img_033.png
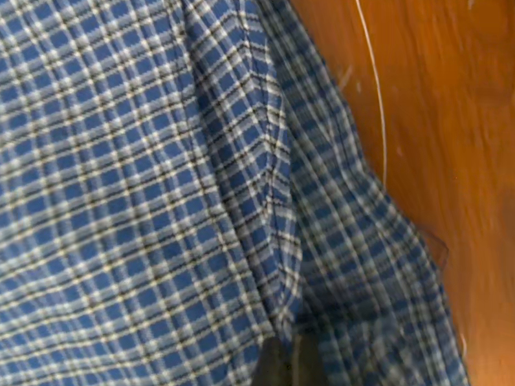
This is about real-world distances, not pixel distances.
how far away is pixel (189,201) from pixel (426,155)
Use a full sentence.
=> Measured in 3D, the distance from pixel (426,155) to pixel (189,201) is 65 mm.
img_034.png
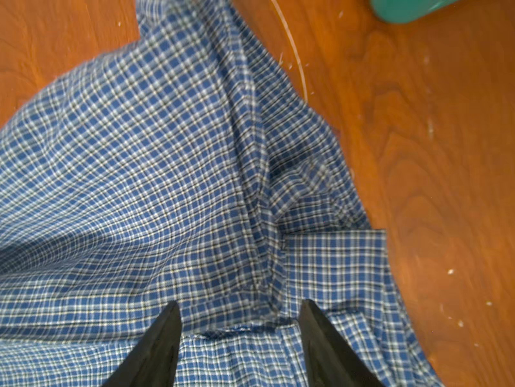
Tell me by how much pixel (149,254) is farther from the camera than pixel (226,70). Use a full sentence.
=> Seen from the camera, pixel (149,254) lies further off than pixel (226,70) by about 26 mm.
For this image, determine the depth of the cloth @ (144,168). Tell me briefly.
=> The depth of the cloth @ (144,168) is 122 mm.
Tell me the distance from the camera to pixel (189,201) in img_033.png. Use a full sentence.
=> The z-distance from the camera to pixel (189,201) in img_033.png is 115 mm.
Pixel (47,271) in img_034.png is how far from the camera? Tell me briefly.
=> Pixel (47,271) in img_034.png sits 133 mm from the camera.
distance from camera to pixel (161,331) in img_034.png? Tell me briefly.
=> Pixel (161,331) in img_034.png sits 71 mm from the camera.
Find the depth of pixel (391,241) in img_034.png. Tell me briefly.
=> Pixel (391,241) in img_034.png sits 130 mm from the camera.
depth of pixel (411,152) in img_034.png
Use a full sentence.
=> Measured from the camera, pixel (411,152) in img_034.png is 125 mm away.
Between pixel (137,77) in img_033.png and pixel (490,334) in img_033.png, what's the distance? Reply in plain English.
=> Straight-line distance, pixel (137,77) in img_033.png to pixel (490,334) in img_033.png: 112 mm.
